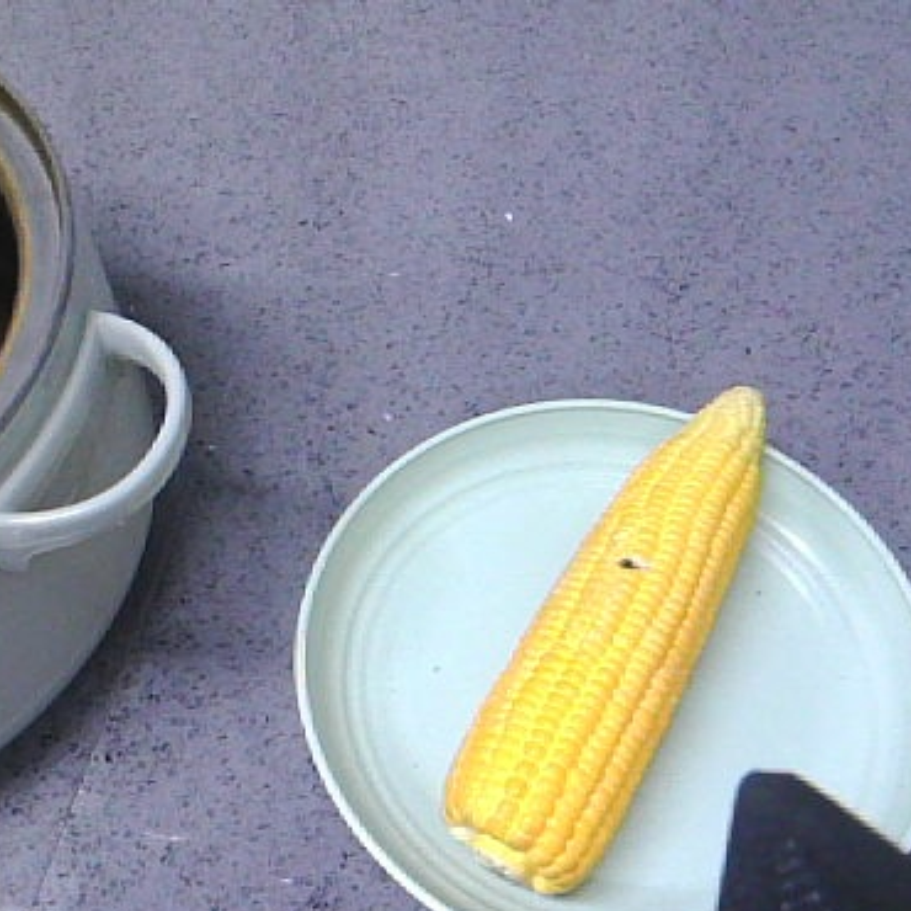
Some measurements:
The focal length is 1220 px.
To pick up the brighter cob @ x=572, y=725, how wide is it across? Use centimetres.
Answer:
~4.5 cm.
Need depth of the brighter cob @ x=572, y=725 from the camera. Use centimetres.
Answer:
~33.9 cm.
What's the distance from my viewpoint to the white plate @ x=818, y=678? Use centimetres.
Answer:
~39.1 cm.
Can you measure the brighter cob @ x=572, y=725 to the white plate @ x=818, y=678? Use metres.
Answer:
~0.101 m.
